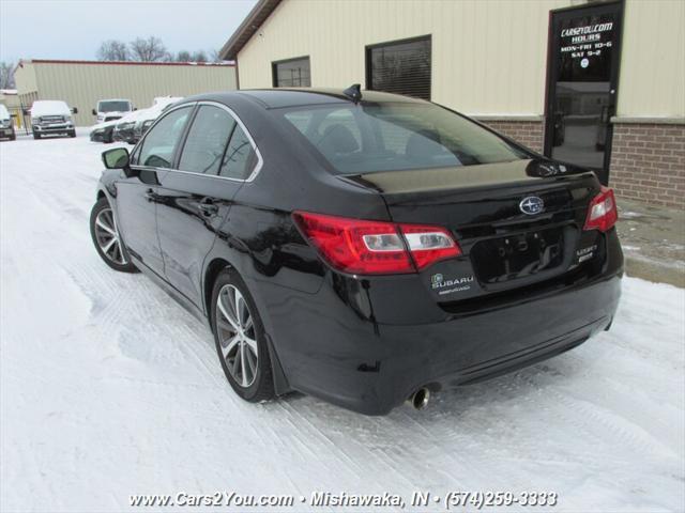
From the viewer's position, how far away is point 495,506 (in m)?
2.33

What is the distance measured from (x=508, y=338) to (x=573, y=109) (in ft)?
22.6

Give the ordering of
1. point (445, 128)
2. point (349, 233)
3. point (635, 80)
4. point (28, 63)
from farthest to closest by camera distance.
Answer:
point (28, 63) → point (635, 80) → point (445, 128) → point (349, 233)

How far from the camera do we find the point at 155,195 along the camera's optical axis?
3930 mm

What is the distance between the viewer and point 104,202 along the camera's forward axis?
5.35 m

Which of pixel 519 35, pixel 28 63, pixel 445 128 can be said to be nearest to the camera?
pixel 445 128

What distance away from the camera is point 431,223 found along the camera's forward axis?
7.61 feet

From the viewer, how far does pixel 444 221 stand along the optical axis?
234 cm

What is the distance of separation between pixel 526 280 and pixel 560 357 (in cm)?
119

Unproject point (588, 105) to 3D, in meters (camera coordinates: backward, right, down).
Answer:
(-8.17, 3.34, -2.06)

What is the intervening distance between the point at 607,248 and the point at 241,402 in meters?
1.98

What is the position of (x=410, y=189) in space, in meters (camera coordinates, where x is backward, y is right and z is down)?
(-2.41, 0.27, -0.27)

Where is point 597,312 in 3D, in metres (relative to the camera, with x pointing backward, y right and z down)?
(-2.84, 1.20, 0.27)

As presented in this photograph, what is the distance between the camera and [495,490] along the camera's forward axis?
2.41 metres

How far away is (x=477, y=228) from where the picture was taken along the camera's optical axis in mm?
2391

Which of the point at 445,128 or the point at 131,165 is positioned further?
the point at 131,165

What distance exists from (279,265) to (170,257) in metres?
1.44

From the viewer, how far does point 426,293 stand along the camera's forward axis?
91.2 inches

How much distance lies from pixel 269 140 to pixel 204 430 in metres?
1.42

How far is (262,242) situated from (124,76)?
4601cm

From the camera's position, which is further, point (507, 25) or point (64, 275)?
point (507, 25)

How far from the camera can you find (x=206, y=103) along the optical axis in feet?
12.1

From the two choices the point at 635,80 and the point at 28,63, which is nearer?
the point at 635,80
